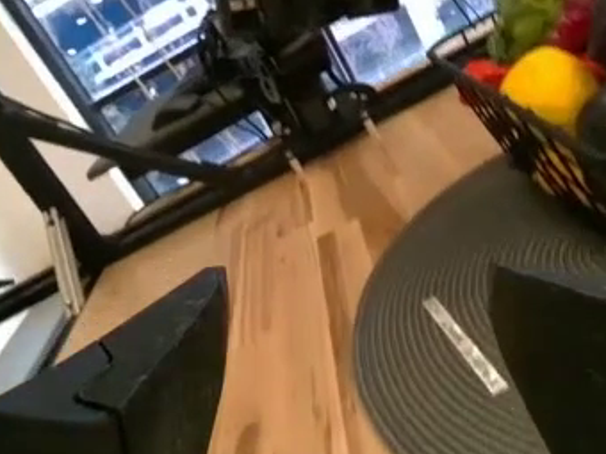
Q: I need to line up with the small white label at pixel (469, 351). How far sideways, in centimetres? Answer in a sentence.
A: The side-to-side move that centers the gripper on the small white label at pixel (469, 351) is 8.1 cm to the right.
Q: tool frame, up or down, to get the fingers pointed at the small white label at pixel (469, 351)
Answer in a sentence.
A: In the gripper's frame, pointing straight at the small white label at pixel (469, 351) requires the gripper to move down.
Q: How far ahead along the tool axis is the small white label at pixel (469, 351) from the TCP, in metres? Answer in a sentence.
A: The axial distance from the jaws to the small white label at pixel (469, 351) is 0.186 m.
